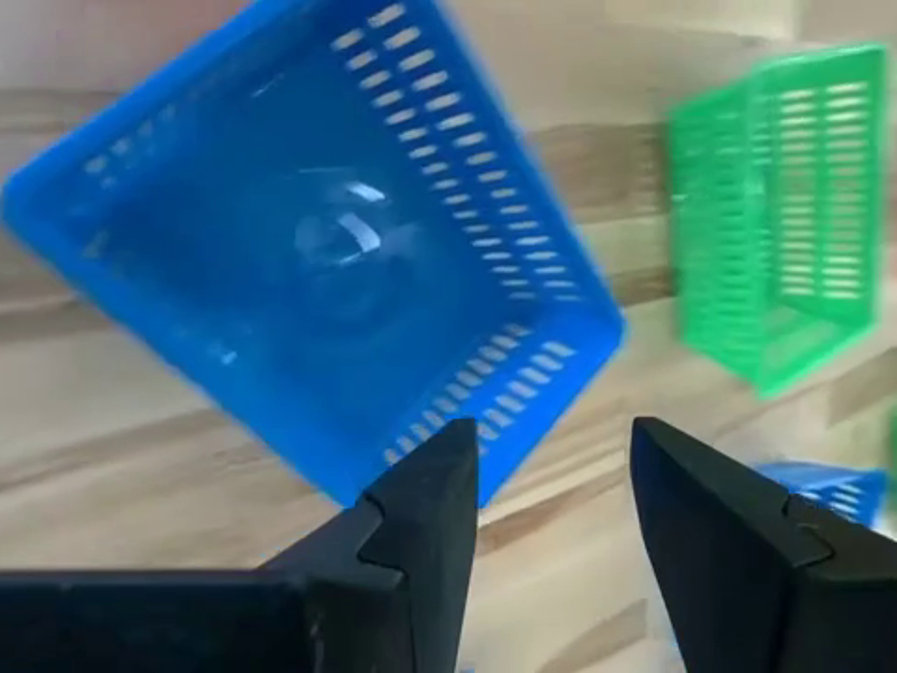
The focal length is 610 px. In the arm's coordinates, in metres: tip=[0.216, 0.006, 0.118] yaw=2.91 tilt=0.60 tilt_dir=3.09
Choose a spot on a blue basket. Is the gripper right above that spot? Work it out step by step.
Blue basket: at (294, 212)
Spot straight below the gripper: (323, 317)
Gap right in the picture ~ -0.007 m
Gap up in the picture ~ 0.038 m
Picture right, in the arm's axes = (cos(yaw), sin(yaw)) = (cos(2.91), sin(2.91)) = (-0.973, 0.230)
Picture up, in the arm's axes = (-sin(yaw), cos(yaw)) = (-0.230, -0.973)
Move = gap right * picture right + gap up * picture up = -0.007 * (-0.973, 0.230) + 0.038 * (-0.230, -0.973) = (-0.002, -0.039) m
Target = tip + move = (0.216, 0.006) + (-0.002, -0.039) = (0.214, -0.033) m
Length of the move = sqrt((-0.002)**2 + (-0.039)**2) = 0.039 m
Lined up (within 0.02 m)? 0.039 >= 0.02, so no
